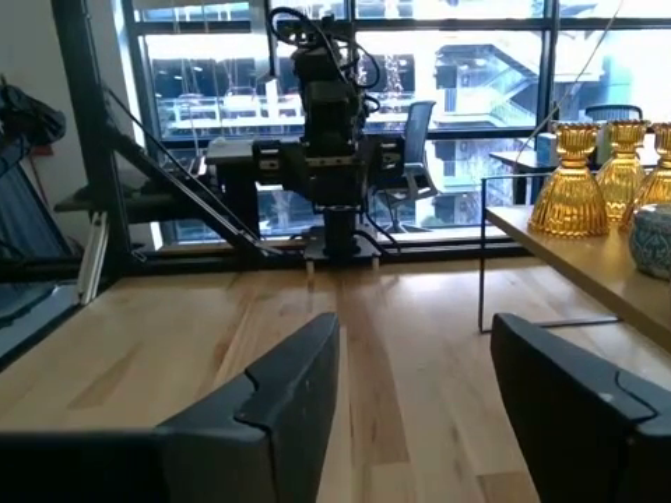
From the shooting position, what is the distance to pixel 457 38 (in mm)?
3498

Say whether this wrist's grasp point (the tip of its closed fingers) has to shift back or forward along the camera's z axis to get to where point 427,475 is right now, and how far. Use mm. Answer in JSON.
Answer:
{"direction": "forward", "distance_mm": 215}

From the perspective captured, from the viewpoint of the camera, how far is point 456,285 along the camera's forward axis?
669 millimetres

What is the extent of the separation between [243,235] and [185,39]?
3226 mm

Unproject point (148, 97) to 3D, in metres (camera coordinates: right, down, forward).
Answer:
(-1.398, -1.167, 3.553)

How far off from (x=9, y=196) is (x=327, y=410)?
3794 mm

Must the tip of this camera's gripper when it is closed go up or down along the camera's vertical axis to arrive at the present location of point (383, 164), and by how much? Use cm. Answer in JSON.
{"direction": "up", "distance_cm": 13.0}

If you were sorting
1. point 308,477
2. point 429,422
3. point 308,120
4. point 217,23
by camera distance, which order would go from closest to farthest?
1. point 308,477
2. point 429,422
3. point 308,120
4. point 217,23

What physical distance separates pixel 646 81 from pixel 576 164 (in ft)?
13.918

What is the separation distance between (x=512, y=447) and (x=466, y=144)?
3579 mm

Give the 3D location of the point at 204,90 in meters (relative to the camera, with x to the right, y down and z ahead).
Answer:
(-0.972, -1.214, 3.501)

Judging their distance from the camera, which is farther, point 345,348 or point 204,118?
point 204,118

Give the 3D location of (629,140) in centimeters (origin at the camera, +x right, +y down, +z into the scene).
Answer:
(28.4, -10.8, 40.8)

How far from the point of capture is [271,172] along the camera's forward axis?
22.29 inches

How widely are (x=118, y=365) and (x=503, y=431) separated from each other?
39.8cm

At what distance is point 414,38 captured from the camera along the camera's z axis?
3.513 metres

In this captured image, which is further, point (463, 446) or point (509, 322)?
point (463, 446)

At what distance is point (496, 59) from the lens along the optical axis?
3.522m

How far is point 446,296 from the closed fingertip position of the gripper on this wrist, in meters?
0.542

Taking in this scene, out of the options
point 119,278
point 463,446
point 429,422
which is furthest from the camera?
point 119,278

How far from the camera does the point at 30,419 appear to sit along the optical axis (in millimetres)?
425

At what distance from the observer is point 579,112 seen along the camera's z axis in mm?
3649

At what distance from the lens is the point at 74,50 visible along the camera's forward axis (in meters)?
0.684

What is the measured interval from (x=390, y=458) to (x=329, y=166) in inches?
13.29

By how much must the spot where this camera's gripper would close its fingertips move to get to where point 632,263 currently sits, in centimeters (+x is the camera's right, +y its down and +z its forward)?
(18.7, -1.1, 18.9)

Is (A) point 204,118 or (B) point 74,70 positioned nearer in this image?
(B) point 74,70

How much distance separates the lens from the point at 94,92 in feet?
2.297
